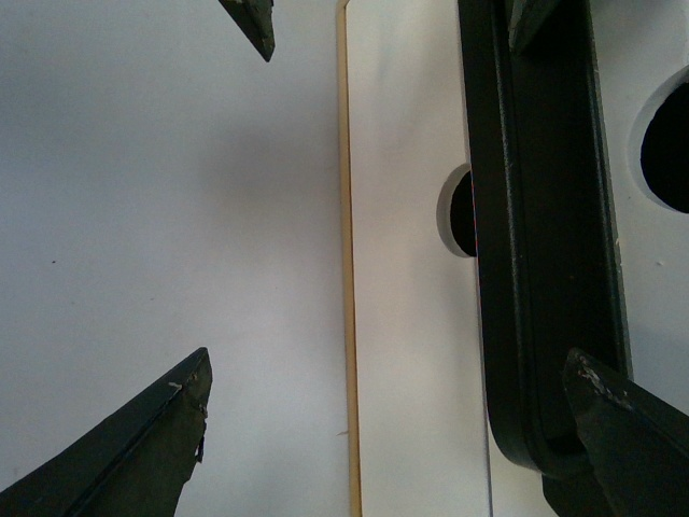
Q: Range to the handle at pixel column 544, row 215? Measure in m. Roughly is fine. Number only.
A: 0.12
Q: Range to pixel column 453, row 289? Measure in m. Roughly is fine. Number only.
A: 0.18
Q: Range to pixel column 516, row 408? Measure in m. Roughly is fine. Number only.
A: 0.11
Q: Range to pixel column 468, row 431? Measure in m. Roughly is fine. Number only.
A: 0.17
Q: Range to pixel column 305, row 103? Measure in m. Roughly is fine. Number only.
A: 0.28
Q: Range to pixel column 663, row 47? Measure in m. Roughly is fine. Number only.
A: 0.11
